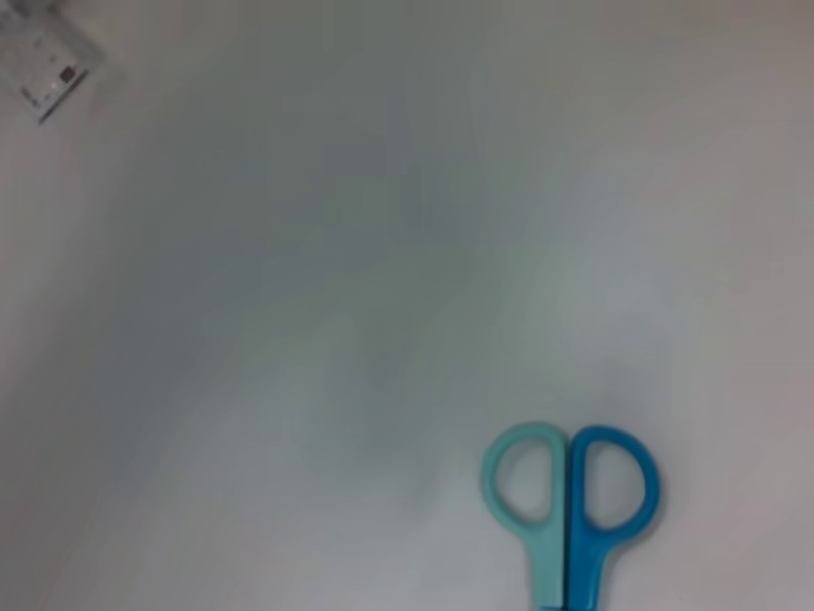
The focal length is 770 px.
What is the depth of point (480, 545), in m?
0.247
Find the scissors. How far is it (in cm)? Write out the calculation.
Pixel: (566, 546)
Edges: (495, 516), (653, 516)
Apparent span = 653 - 495 = 158 px
True span ~ 4.8 cm
Distance from the camera = focal length * true span / apparent span = 770 * 4.8 / 158 = 23.4 cm
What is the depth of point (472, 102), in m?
0.258
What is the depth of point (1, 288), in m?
0.291
